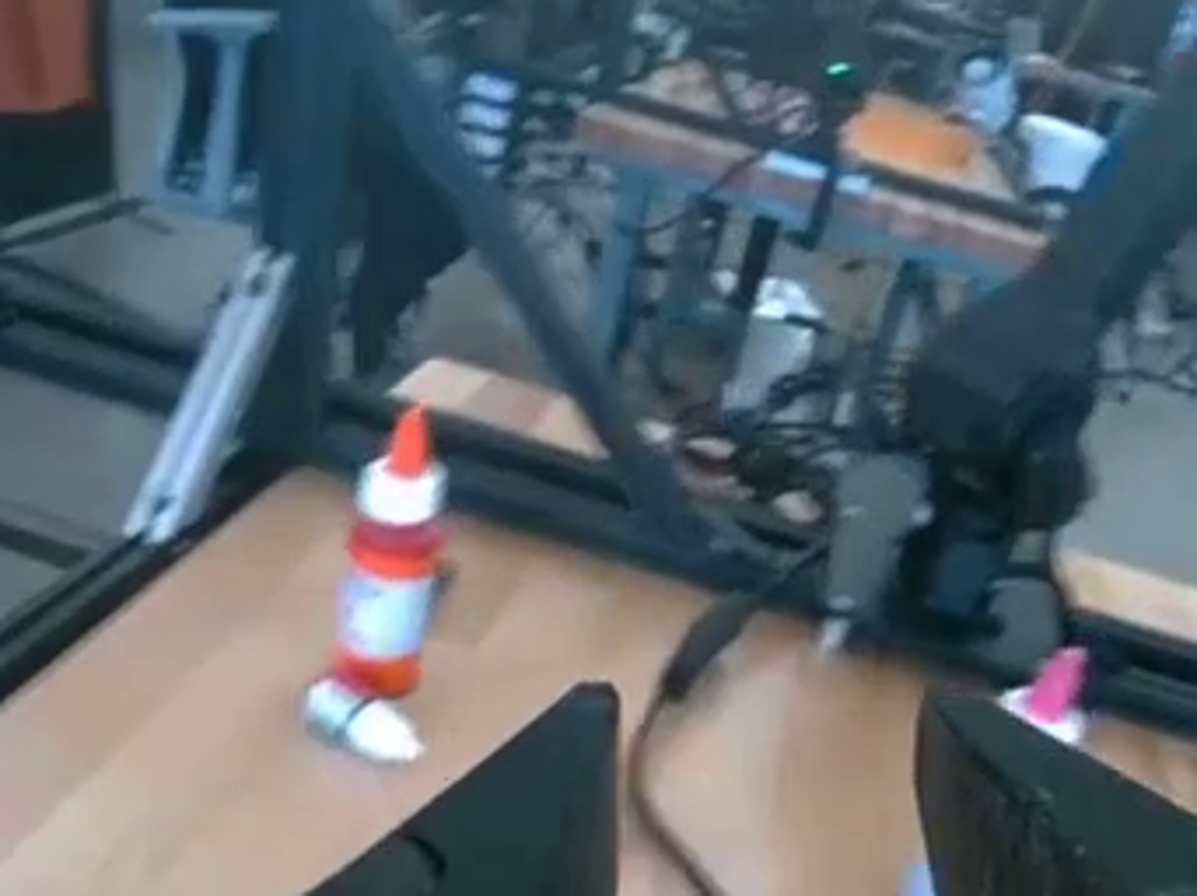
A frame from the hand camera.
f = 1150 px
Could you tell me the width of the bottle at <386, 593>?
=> about 3.2 centimetres
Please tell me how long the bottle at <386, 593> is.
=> about 11.2 centimetres
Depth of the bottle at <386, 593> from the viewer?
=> about 42.6 centimetres
